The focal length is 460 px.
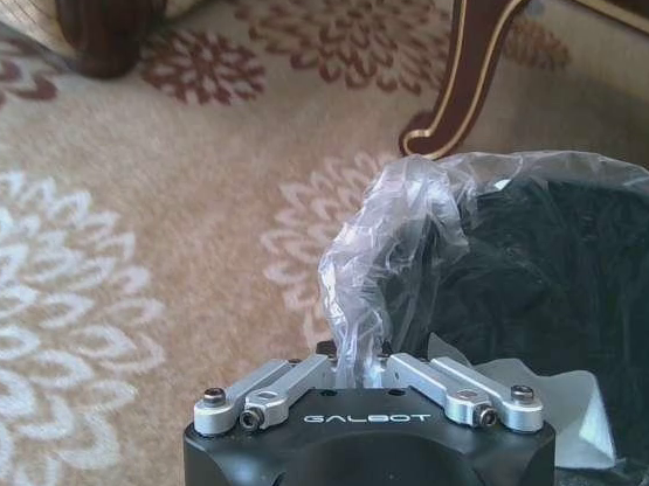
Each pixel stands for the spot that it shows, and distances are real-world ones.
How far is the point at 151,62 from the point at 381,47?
47.7cm

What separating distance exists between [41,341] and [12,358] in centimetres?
2.8

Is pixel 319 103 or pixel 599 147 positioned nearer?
pixel 319 103

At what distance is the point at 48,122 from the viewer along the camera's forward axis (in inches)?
25.08

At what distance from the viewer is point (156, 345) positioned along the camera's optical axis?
0.487 m

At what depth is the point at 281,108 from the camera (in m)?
0.777

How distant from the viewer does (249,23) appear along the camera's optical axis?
0.912m

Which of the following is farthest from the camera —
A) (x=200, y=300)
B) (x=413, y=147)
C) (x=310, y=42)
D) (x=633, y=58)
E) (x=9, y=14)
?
(x=633, y=58)

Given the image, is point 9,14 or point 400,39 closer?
point 9,14

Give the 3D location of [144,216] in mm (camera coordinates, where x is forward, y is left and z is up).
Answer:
(580, 227, 33)

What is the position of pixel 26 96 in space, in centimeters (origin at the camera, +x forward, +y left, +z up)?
(65.5, 42.6, 21.0)

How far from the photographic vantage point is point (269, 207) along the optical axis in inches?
25.13

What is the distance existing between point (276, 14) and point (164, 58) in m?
0.296

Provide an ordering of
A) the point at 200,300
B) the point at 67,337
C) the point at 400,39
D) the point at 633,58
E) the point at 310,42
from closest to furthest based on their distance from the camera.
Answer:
the point at 67,337, the point at 200,300, the point at 310,42, the point at 400,39, the point at 633,58

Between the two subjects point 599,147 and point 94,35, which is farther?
point 599,147

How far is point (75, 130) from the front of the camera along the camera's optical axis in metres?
0.640

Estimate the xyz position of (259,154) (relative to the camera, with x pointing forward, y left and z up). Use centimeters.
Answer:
(69.6, 9.9, 13.3)

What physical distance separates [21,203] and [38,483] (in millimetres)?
320

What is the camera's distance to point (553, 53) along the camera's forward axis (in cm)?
117.2

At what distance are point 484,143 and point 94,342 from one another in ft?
2.353

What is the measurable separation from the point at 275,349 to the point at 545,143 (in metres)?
0.704

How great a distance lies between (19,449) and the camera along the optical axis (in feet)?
1.326

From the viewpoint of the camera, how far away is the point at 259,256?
23.04 inches
